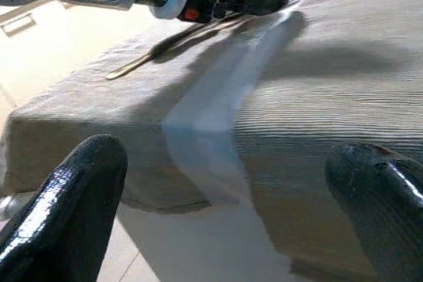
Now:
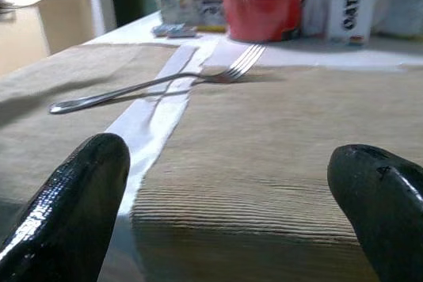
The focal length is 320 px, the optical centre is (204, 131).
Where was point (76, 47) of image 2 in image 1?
hidden
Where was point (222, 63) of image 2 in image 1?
out of view
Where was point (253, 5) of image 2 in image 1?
out of view
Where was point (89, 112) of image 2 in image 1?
[197, 54]
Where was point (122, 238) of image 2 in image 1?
[226, 148]
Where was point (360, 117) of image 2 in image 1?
out of view
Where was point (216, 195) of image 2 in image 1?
[305, 110]
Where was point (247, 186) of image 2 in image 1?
[335, 101]
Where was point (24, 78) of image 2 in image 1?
[144, 33]
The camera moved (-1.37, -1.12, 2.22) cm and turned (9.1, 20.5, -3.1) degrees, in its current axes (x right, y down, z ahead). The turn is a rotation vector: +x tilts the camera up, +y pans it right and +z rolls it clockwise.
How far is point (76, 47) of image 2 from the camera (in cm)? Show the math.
In image 1: hidden, so can't triangulate
Estimated depth ≈ 41.7 cm
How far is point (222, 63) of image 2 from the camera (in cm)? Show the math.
In image 1: out of view, so can't triangulate
Estimated depth ≈ 32.4 cm
